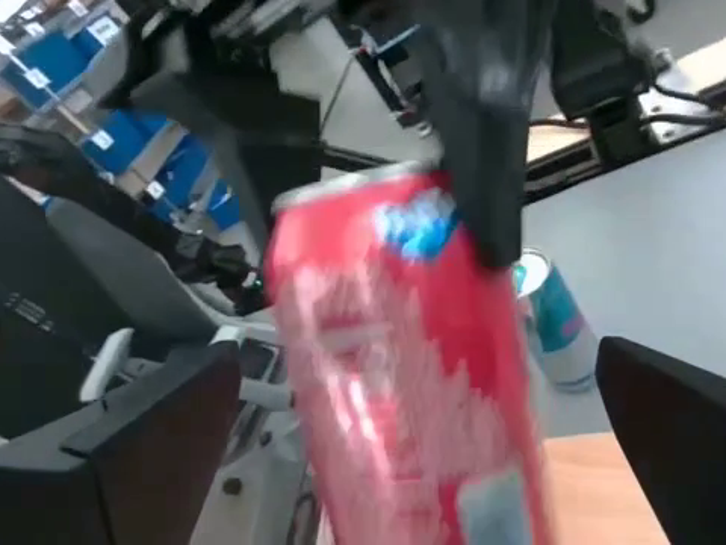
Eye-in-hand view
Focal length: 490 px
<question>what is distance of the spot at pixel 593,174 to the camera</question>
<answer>569 millimeters.</answer>
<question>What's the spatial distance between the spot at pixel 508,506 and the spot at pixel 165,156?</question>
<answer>4339 millimeters.</answer>
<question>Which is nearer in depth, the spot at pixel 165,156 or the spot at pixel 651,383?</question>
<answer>The spot at pixel 651,383.</answer>
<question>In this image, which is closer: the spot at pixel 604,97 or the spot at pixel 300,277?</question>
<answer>The spot at pixel 300,277.</answer>
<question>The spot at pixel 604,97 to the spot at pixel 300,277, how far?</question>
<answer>494 millimeters.</answer>
